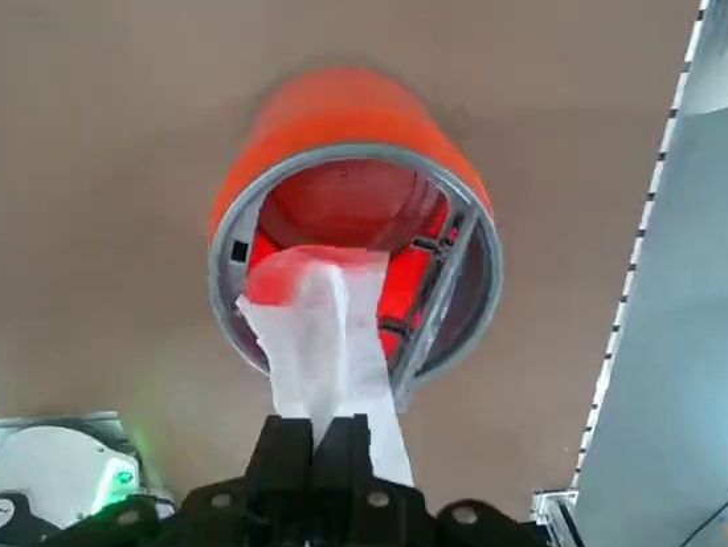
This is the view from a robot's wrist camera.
Distance from camera to the surface at (651, 278) minus distance to the surface at (400, 74): what is it? Reply in plain English.
The surface at (651, 278) sits 984 millimetres further back.
Depth of the orange bin at (351, 130) from the viewer? Reply in plain English.
It's roughly 265 millimetres from the lens.
Tell me how far it is between the surface at (674, 407) and the orange bin at (351, 130). Reply in plain English.
Best guess: 1796 millimetres.
Am I right that the surface at (340, 142) is closer to the camera than the surface at (293, 48), or not?
yes
Tell me the distance from the camera to the surface at (119, 201). Reply in plain English.
I'd estimate 464 millimetres.
distance camera the surface at (674, 407)
Reply in plain English.
1663 millimetres, roughly.
In this picture, how far from the camera is the surface at (458, 60)? Reply in plain English.
The depth is 428 millimetres.
